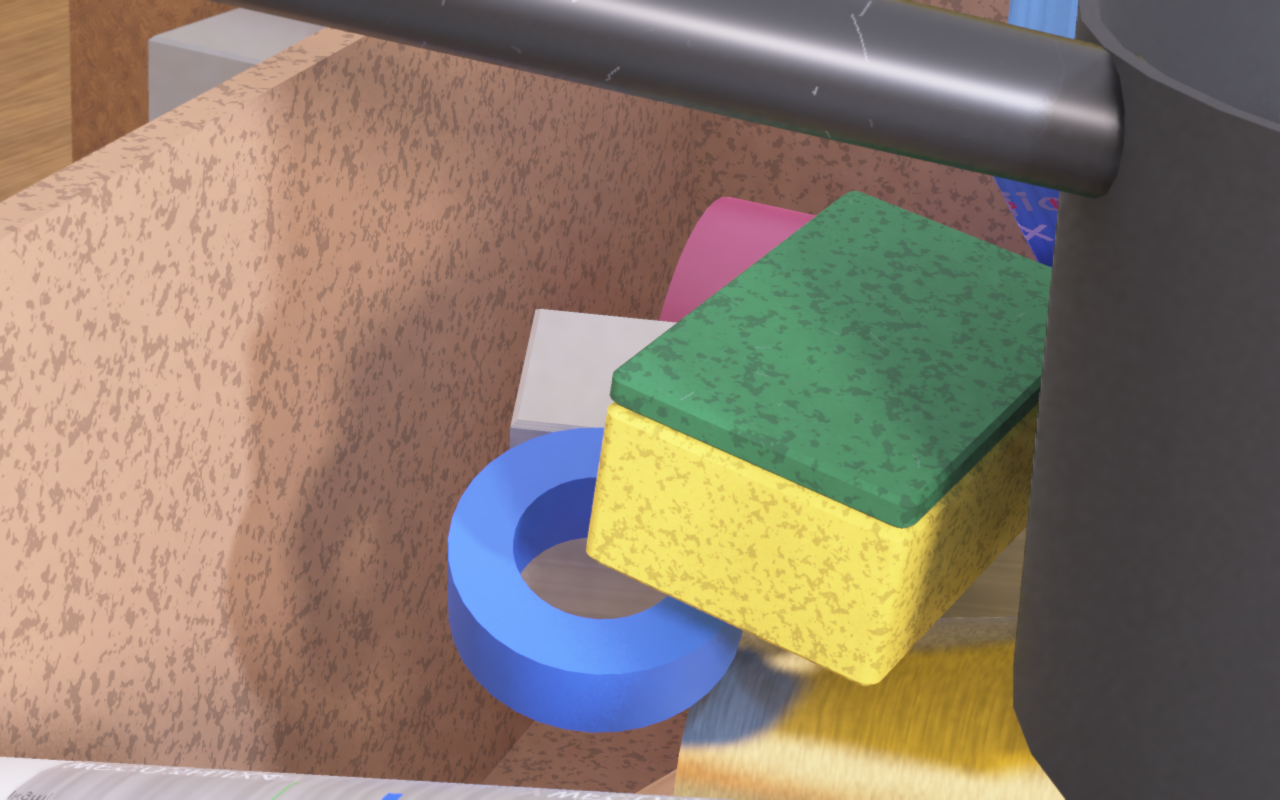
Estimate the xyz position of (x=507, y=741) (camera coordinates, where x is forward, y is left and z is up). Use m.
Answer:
(0.776, 0.035, -0.089)

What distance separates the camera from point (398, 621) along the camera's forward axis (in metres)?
0.686

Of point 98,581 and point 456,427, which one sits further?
point 456,427

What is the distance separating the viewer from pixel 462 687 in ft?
2.413

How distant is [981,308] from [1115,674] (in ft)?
0.355

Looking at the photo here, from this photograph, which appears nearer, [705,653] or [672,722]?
[705,653]

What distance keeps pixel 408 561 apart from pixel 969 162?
28.5 centimetres

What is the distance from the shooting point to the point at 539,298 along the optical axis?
0.739 metres

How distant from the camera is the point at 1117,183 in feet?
1.408

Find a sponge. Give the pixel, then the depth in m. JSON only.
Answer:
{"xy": [832, 436], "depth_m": 0.490}

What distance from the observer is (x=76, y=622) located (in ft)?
1.753

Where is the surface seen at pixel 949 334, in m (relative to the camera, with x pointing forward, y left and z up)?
(0.523, -0.054, 0.012)

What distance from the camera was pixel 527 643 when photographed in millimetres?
528

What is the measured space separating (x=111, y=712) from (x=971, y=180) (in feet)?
1.133

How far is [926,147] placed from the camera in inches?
16.76

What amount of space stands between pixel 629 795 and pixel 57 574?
0.524ft

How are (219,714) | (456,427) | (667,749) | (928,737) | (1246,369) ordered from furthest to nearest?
(667,749)
(456,427)
(219,714)
(928,737)
(1246,369)

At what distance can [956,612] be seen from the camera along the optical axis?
585mm
